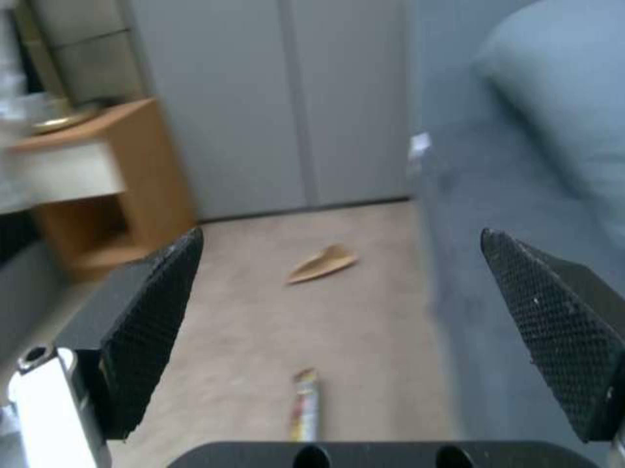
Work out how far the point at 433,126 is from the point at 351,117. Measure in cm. 34
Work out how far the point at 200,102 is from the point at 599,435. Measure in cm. 141
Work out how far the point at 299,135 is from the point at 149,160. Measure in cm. 59
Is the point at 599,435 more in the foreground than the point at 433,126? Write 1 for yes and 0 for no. 1
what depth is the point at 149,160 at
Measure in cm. 122
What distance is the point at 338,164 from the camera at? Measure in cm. 134
